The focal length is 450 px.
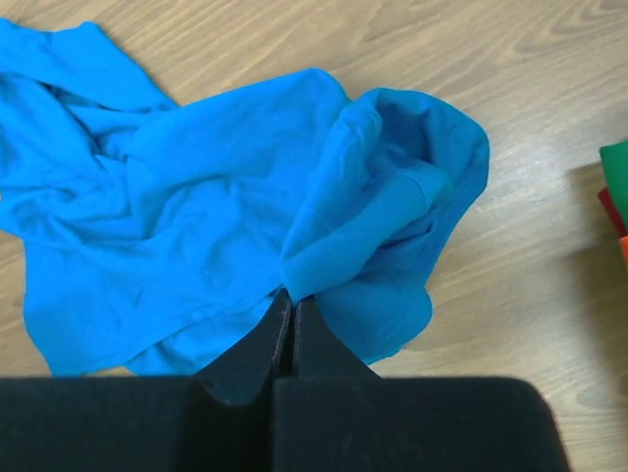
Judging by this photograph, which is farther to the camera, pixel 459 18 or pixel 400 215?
pixel 459 18

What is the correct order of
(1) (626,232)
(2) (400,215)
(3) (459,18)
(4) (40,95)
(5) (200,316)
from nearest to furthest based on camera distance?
1. (2) (400,215)
2. (1) (626,232)
3. (3) (459,18)
4. (5) (200,316)
5. (4) (40,95)

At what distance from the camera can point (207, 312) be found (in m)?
0.335

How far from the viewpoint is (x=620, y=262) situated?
0.864 feet

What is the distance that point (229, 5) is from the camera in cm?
34.3

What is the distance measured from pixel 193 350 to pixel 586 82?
31.7 centimetres

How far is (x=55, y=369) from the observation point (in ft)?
1.260

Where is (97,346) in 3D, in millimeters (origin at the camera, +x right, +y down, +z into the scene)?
(-180, 91, 370)

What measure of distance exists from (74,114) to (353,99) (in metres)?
0.231

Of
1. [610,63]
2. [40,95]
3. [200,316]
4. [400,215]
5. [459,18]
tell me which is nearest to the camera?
[400,215]

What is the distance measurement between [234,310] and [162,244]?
0.254ft

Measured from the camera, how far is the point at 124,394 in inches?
1.33

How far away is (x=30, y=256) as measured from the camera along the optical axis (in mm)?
402

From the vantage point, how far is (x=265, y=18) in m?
0.334

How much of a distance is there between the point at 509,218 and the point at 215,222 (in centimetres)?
20.1

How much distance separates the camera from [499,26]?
28.4 cm

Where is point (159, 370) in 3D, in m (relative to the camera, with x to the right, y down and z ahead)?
(-0.119, 0.103, 0.344)

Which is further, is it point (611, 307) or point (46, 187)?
point (46, 187)

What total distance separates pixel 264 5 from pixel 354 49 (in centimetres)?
8.0

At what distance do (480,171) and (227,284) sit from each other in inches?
7.45

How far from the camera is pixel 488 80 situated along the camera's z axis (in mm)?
286

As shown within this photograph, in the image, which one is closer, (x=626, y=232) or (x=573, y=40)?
(x=626, y=232)

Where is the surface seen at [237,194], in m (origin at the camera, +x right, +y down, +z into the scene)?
(-0.056, -0.030, 0.327)
